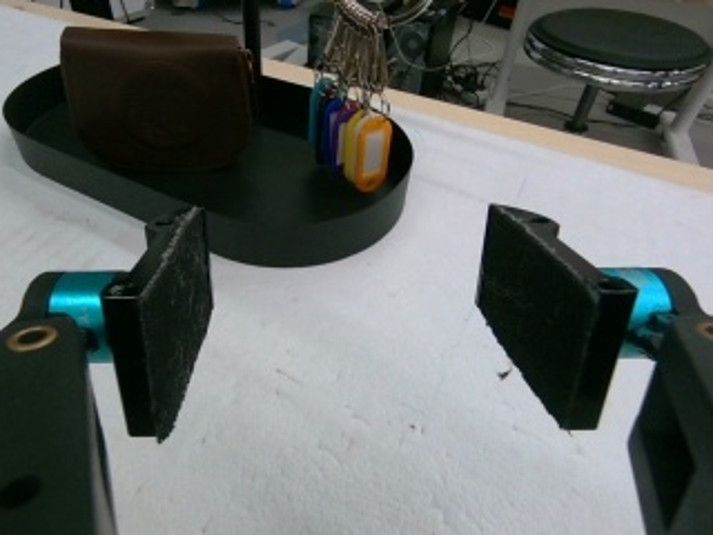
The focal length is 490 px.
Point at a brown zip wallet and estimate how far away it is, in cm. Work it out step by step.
Location: (159, 83)
Opposite edges: (67, 98), (249, 107)
Size in the image = √((249 − 67)² + (107 − 98)²) = 182 px
Real size ≈ 10.6 cm
Depth = focal length × real size / size in the image = 490 × 10.6 / 182 = 28.5 cm
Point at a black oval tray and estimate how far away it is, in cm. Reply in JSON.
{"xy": [264, 195], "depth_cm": 30.7}
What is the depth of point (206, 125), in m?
0.296
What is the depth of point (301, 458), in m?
0.185
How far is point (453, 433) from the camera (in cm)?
19.3
